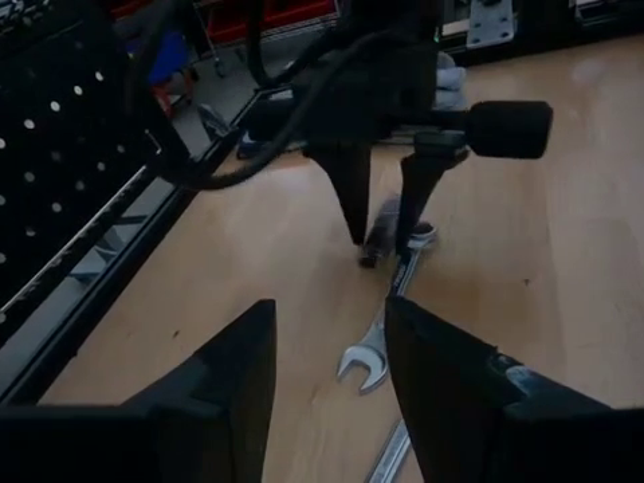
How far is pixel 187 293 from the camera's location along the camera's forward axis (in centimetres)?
35.8

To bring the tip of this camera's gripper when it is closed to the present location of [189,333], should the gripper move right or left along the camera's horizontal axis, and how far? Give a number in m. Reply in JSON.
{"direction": "left", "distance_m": 0.102}

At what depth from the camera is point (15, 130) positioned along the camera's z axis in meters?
0.333

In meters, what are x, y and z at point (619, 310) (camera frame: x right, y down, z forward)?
(0.160, 0.037, 0.244)

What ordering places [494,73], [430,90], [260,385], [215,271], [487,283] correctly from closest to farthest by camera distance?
1. [260,385]
2. [430,90]
3. [487,283]
4. [215,271]
5. [494,73]

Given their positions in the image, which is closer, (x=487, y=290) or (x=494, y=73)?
(x=487, y=290)

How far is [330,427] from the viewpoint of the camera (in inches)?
9.30

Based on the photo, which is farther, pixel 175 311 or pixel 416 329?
pixel 175 311

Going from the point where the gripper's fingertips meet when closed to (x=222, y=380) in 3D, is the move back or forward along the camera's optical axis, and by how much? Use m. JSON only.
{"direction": "back", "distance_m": 0.045}

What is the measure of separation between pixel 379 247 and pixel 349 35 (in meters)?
0.147

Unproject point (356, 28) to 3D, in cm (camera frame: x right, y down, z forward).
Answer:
(1.9, -12.1, 24.9)

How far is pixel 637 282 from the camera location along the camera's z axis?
0.834 feet

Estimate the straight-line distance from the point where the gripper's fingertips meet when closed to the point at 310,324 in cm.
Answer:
19.0

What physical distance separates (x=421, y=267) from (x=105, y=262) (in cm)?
28.5

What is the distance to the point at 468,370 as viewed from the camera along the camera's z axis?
0.231 feet

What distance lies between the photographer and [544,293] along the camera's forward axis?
0.265 m

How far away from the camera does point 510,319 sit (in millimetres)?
258

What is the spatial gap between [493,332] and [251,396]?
21.4cm

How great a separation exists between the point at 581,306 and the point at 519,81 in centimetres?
30.9

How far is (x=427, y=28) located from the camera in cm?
24.7

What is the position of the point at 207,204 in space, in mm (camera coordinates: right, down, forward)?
(-126, -40, 467)

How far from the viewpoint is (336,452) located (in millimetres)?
225

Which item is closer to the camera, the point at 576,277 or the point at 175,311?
the point at 576,277

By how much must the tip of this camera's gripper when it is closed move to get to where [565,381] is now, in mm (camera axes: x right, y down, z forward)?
(118, 50, 112)

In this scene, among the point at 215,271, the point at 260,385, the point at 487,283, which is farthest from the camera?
the point at 215,271

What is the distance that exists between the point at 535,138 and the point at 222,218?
0.966ft

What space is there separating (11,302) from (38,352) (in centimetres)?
4.5
